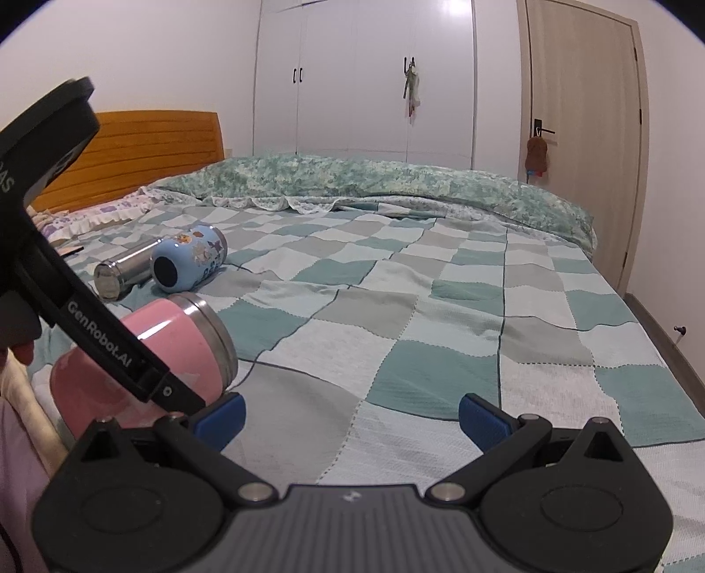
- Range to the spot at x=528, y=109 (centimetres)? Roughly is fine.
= 150
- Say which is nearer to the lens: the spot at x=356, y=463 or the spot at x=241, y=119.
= spot at x=356, y=463
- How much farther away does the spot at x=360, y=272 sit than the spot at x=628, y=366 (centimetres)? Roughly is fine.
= 26
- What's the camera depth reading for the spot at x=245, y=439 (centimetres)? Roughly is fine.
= 19
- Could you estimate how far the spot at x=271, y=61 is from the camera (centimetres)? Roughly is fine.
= 196
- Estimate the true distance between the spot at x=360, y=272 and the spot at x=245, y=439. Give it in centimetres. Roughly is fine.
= 34
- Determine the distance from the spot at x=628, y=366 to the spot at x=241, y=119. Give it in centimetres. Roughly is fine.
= 274
